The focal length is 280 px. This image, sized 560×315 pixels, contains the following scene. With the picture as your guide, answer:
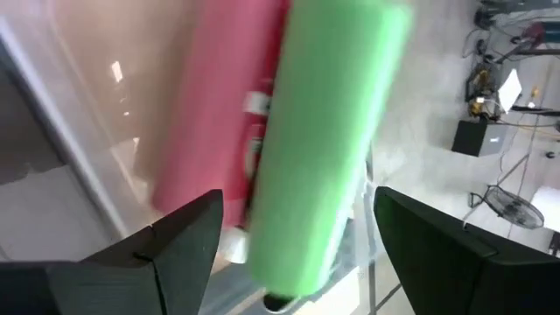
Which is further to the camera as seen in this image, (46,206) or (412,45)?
(412,45)

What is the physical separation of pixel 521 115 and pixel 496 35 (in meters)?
1.084

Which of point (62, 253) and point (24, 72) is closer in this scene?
point (24, 72)

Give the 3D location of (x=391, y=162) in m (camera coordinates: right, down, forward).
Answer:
(0.774, 0.053, 1.959)

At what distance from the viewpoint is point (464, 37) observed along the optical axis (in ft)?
6.924

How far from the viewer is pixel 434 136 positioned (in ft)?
7.388

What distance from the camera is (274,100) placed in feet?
0.430

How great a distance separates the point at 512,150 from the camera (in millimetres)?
3194

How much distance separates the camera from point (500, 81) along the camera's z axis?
8.422 ft

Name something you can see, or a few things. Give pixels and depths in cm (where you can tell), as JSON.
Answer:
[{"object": "green bottle", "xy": [328, 139], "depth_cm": 12.4}, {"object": "pink-red bottle", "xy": [219, 122]}]

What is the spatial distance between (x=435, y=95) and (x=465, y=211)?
169.4cm

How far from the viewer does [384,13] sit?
4.32 inches

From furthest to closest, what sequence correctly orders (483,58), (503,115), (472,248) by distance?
(503,115)
(483,58)
(472,248)

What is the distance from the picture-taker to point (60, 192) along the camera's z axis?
5.54 inches

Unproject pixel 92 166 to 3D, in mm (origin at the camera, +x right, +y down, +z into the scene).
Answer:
(-96, 6, 146)

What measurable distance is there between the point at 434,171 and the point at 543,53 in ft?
5.154

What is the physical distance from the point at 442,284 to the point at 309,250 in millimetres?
76

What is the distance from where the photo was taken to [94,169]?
5.76 inches
